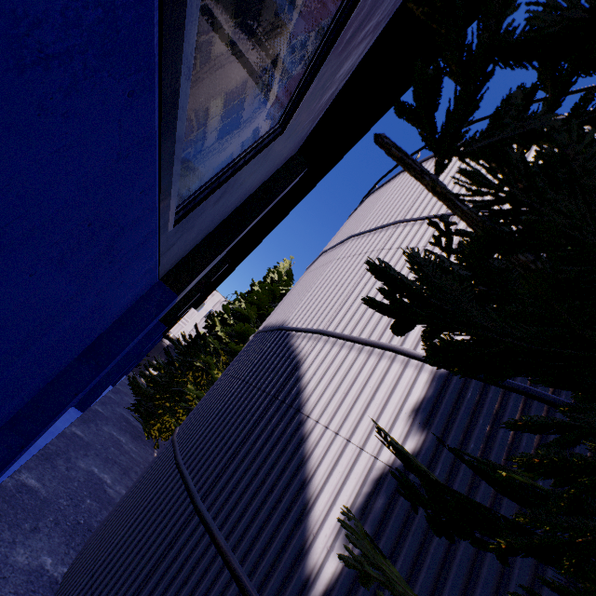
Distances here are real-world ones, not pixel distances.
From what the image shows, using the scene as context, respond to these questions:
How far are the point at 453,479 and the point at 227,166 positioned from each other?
15.1 ft

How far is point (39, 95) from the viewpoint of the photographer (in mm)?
1114

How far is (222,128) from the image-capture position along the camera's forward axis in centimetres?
312

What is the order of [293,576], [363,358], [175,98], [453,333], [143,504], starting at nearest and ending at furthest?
[453,333], [175,98], [293,576], [363,358], [143,504]

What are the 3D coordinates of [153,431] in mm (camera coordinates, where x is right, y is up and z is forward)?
(-7942, -7329, 16344)

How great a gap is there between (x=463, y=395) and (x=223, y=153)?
4054mm

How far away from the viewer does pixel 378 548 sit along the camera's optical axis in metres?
2.35

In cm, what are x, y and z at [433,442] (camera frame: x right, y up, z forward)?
(143, -153, 315)

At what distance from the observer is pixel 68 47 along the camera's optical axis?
107 centimetres

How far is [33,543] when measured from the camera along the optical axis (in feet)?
18.6

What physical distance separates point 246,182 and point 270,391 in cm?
387

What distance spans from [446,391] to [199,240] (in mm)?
5447

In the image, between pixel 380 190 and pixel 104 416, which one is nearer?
pixel 380 190

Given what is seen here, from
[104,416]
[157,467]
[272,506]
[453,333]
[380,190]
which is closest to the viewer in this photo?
[453,333]

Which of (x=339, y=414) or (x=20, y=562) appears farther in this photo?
(x=20, y=562)

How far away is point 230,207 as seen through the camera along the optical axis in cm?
638

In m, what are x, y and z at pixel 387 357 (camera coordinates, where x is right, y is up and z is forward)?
(1.23, -0.81, 4.09)

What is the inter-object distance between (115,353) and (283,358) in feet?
10.5

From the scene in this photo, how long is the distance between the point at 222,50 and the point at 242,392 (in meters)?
4.97

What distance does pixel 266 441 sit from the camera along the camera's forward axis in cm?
421

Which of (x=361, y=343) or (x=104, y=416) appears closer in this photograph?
(x=361, y=343)

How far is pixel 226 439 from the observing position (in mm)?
4805

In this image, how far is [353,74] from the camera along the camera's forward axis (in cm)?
580
